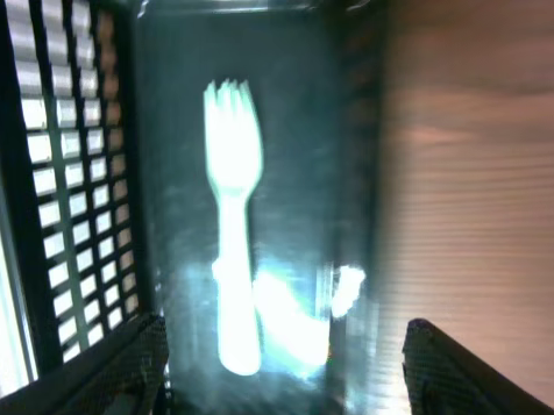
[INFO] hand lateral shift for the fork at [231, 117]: 3 cm left
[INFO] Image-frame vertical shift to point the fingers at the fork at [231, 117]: Up
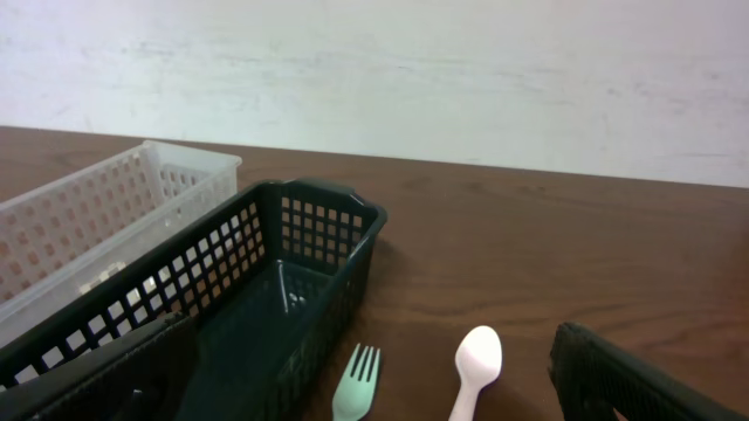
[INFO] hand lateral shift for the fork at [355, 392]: 1 cm left
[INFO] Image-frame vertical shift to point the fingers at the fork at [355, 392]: Down
